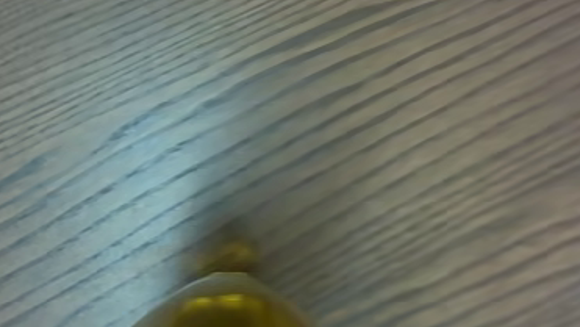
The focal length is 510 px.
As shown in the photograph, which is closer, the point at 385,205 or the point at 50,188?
the point at 50,188

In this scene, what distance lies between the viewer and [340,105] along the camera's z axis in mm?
239

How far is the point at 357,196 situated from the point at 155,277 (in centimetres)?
9.9

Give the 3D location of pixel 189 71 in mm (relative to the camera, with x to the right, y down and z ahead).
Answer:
(-46, -42, 229)

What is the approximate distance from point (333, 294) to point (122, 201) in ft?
0.345

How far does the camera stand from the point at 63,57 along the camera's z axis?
22.1 cm

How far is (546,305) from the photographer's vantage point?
249mm

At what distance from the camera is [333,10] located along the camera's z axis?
241 mm

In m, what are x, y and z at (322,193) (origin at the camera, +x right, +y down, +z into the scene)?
(0.014, 0.014, 0.236)

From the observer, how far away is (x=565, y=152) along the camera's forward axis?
0.837ft

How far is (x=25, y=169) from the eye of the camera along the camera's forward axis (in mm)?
216

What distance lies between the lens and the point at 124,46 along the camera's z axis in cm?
22.5

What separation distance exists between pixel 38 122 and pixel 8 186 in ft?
0.103

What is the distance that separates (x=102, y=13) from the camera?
0.224 metres

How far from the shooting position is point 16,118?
21.6cm

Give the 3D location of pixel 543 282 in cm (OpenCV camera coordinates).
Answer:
(11.9, 5.7, 25.0)

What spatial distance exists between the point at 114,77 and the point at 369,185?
12.7 centimetres

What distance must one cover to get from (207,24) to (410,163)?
114 mm

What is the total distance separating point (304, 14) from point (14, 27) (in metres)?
0.131
